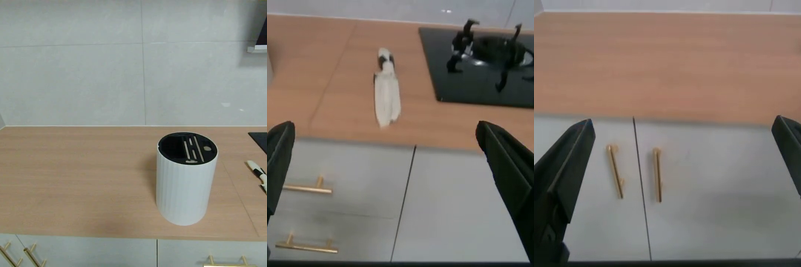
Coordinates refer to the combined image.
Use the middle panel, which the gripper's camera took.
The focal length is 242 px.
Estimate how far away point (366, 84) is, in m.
0.451
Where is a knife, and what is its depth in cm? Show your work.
Location: (386, 91)
Edges: (374, 87), (398, 86)
Apparent size = √((398 − 374)² + (87 − 86)²) = 24 px
Real size ≈ 4.3 cm
Depth = focal length × real size / apparent size = 242 × 4.3 / 24 = 43.4 cm
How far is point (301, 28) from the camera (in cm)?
70.3
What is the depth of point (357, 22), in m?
0.779
